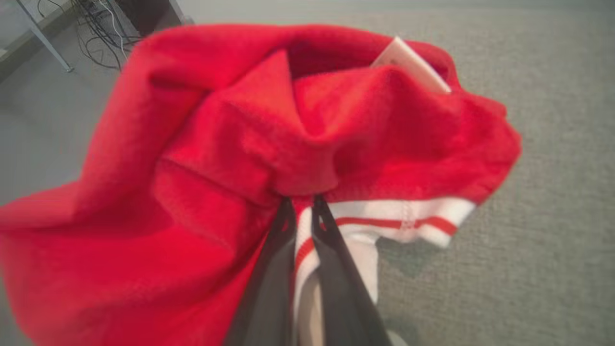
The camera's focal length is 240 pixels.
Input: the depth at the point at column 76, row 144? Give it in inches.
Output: 33.6
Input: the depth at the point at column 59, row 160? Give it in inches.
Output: 32.8
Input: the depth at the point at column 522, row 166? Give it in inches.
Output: 4.6
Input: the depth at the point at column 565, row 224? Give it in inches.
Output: 4.0
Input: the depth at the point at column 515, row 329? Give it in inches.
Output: 3.5
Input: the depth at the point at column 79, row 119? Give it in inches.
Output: 36.4
